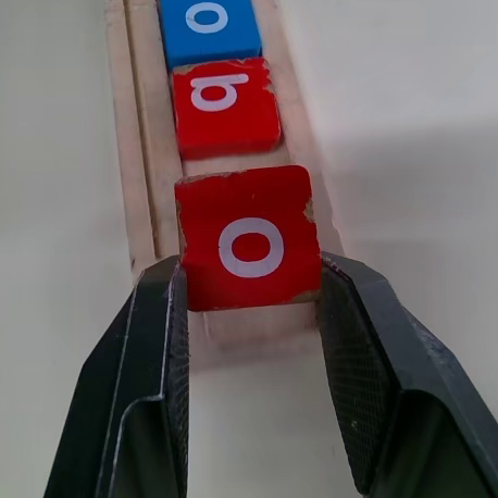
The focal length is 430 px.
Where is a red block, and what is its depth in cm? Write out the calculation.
Location: (250, 247)
Opposite edges: (242, 172), (255, 306)
Size in pixels = √((255 − 242)² + (306 − 172)²) = 135 px
Real size ≈ 3.0 cm
Depth = focal length × real size ÷ size in pixels = 430 × 3.0 ÷ 135 = 9.6 cm
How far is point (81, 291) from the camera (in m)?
0.124
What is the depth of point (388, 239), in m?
0.126
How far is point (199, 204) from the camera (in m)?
0.098
